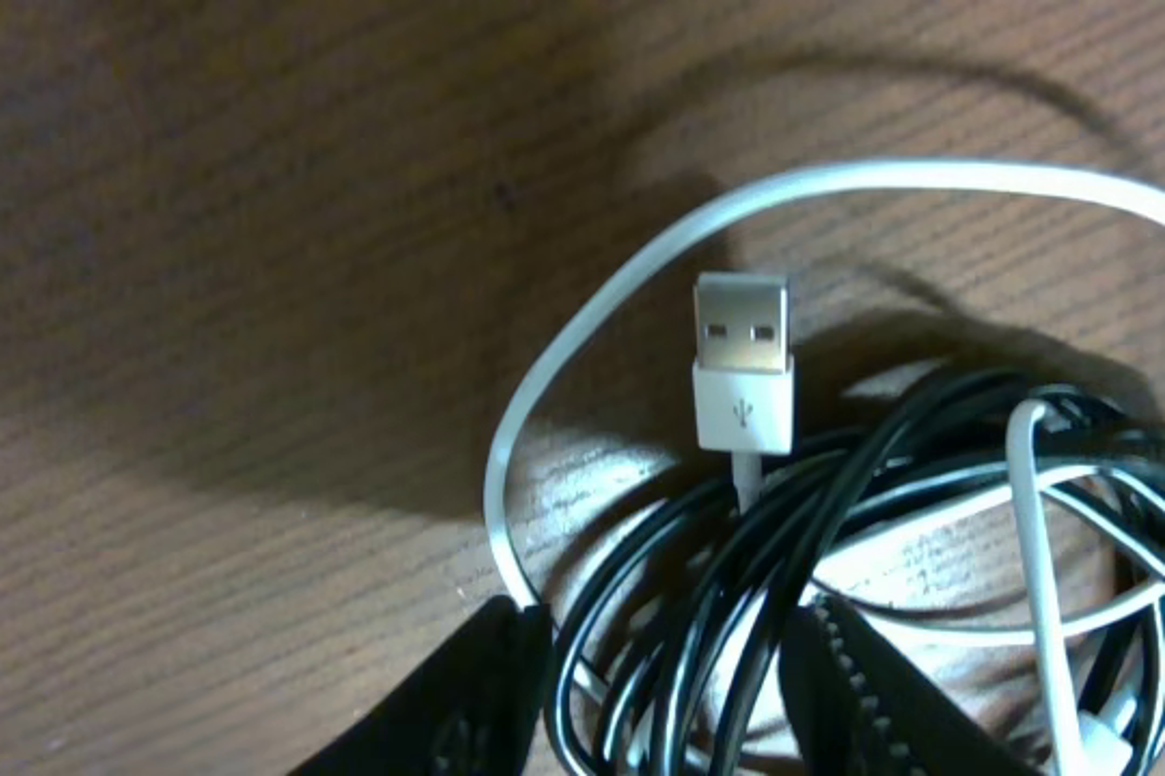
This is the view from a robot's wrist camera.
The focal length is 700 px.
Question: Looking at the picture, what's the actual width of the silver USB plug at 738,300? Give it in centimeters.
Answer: about 1.2 centimeters

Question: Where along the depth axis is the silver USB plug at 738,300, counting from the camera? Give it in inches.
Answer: about 3.6 inches

